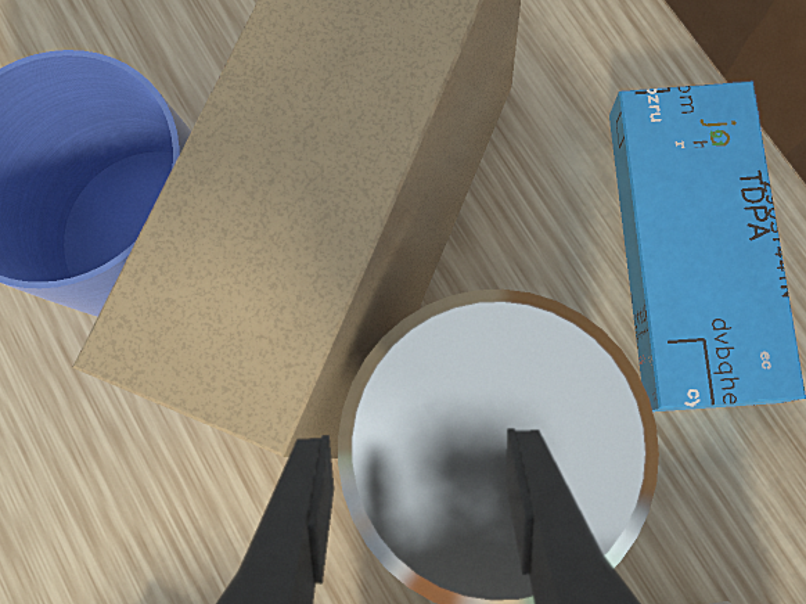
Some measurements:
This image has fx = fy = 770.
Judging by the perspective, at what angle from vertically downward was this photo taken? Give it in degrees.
13
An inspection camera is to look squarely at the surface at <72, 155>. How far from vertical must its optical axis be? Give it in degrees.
88
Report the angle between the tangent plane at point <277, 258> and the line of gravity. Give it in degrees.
90
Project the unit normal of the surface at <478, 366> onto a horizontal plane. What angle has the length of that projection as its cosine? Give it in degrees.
90
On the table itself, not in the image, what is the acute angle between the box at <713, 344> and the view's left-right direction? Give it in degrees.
87
